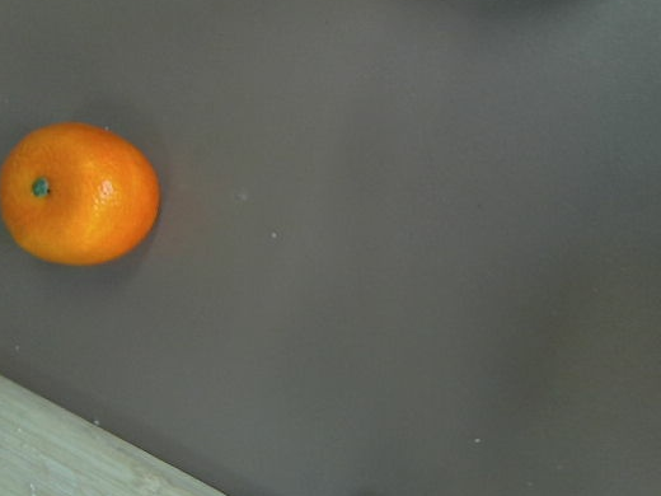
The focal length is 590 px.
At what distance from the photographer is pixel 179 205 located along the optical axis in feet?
1.08

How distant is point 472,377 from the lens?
0.957 feet

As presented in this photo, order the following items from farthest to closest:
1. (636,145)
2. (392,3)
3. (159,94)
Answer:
(159,94), (392,3), (636,145)

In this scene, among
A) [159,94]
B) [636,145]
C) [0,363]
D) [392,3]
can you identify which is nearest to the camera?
[636,145]

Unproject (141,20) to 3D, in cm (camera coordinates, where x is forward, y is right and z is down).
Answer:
(33.5, -10.6, -12.8)

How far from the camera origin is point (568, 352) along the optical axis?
0.918 feet

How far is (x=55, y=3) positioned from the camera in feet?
1.15

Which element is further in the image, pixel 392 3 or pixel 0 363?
pixel 0 363

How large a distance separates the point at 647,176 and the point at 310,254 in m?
0.17

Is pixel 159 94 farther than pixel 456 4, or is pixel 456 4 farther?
pixel 159 94

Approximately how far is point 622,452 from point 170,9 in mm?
328

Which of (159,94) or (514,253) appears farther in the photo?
(159,94)

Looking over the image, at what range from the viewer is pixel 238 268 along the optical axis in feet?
1.06

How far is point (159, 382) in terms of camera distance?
1.097ft

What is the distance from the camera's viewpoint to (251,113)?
1.047ft

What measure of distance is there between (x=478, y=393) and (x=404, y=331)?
4.8cm

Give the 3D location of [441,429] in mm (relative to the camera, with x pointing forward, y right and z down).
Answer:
(296, 56, 92)

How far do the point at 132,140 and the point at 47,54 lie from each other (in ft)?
0.25

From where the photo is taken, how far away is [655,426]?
0.27 metres

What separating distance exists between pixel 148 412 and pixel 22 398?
3.09 inches

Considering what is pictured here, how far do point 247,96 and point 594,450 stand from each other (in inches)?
9.92

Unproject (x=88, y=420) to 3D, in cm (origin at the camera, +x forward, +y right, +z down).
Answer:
(34.5, -13.9, 9.9)

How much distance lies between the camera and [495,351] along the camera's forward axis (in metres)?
0.29
